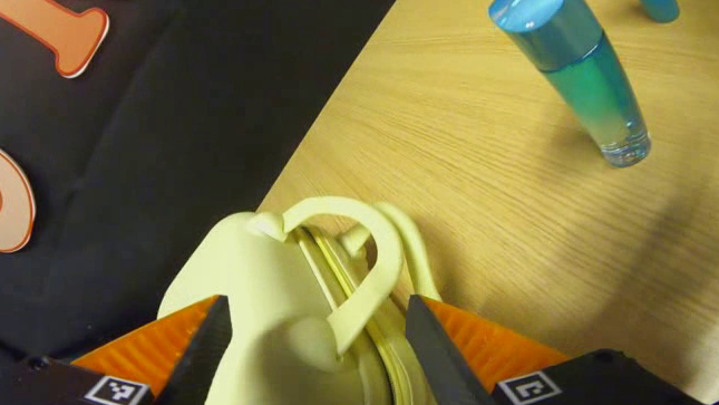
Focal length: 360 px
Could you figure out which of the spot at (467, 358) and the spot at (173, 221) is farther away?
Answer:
spot at (173, 221)
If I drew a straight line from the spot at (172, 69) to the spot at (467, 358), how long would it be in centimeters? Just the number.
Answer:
57.8
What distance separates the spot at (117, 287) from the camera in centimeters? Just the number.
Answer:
60.7
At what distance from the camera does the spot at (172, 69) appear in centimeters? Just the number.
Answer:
47.3
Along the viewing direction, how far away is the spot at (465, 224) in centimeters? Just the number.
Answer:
31.0
